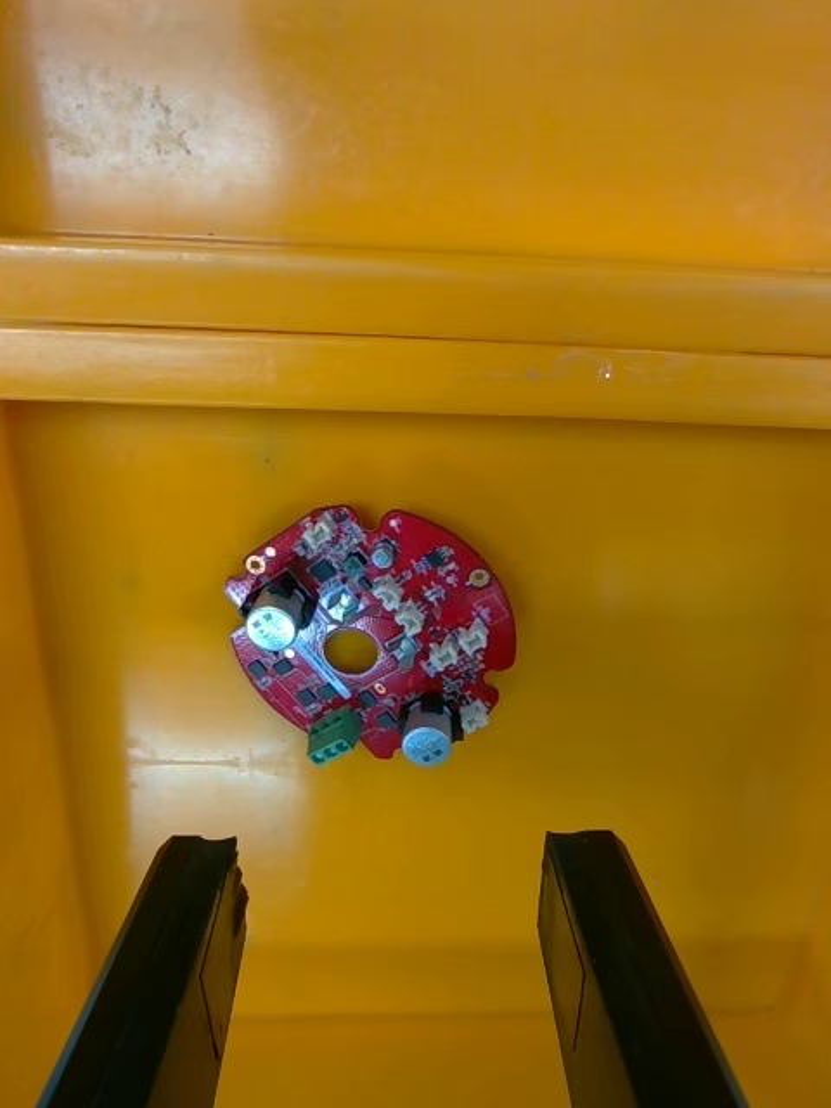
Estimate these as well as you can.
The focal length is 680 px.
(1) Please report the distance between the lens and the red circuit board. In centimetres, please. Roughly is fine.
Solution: around 21 cm
